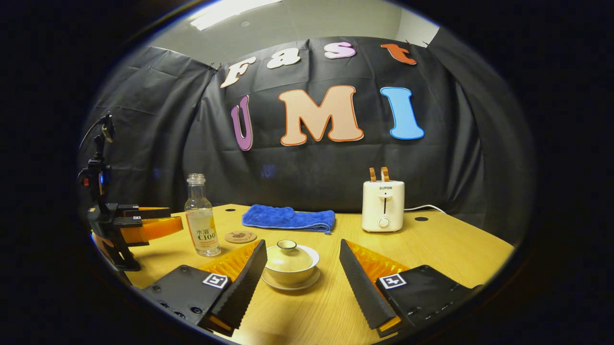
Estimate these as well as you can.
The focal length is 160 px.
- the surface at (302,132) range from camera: 69.1 centimeters
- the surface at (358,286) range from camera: 7.6 centimeters
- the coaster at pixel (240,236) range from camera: 37.1 centimeters
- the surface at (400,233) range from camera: 37.0 centimeters
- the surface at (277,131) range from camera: 72.4 centimeters
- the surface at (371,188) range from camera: 41.9 centimeters
